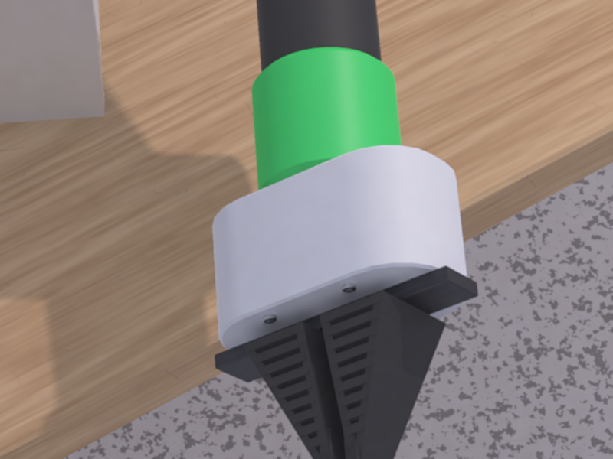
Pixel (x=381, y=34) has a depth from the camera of 1058 mm.
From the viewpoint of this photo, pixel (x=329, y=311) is 820 mm away.
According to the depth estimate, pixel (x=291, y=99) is 853 mm from the camera.
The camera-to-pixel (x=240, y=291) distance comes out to 838 mm.
